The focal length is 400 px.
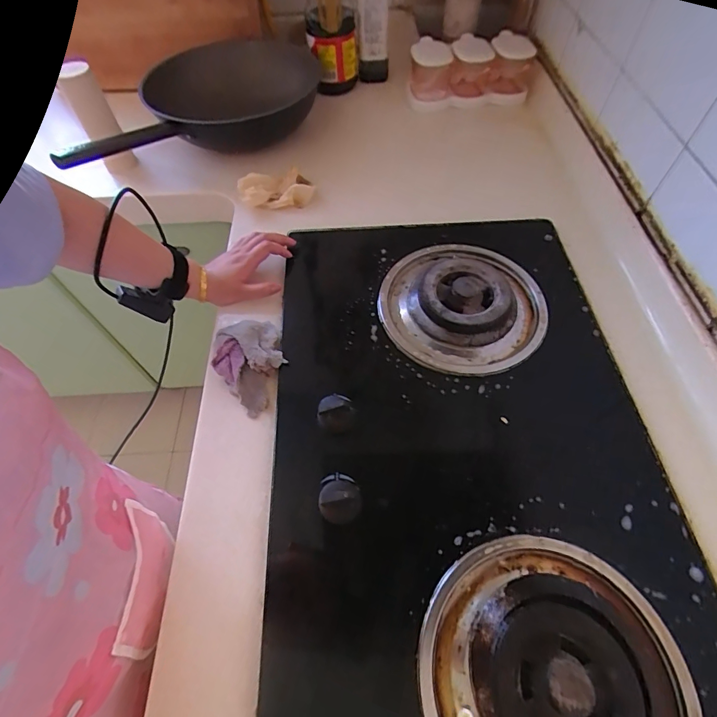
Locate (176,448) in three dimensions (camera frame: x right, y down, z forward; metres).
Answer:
(-0.642, 0.318, 1.428)

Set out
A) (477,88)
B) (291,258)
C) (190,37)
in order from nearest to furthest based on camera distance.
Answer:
(291,258), (190,37), (477,88)

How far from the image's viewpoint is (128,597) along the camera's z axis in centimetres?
35.4

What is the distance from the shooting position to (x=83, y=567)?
0.311 m

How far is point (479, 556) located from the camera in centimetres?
38.8

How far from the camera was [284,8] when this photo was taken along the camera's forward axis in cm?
83.5

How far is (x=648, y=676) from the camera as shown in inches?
13.20

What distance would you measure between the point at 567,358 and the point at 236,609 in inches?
17.96

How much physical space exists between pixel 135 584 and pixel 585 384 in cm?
51.7

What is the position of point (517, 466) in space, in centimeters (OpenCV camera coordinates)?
(17.3, 11.7, 44.0)

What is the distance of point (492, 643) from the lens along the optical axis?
1.127 feet

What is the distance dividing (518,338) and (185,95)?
2.846 ft

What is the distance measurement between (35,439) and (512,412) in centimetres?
43.9

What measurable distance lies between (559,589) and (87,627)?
39.1 cm

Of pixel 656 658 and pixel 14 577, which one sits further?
pixel 656 658

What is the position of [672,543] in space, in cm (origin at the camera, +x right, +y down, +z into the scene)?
(30.6, 18.0, 39.4)

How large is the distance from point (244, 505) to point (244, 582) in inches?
2.87

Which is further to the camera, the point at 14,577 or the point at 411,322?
the point at 411,322

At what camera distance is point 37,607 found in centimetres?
24.7

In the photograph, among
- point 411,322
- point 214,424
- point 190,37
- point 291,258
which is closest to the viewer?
point 214,424

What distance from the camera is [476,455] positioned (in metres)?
0.459

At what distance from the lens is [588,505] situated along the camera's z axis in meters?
0.416

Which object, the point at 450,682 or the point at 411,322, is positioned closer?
the point at 450,682
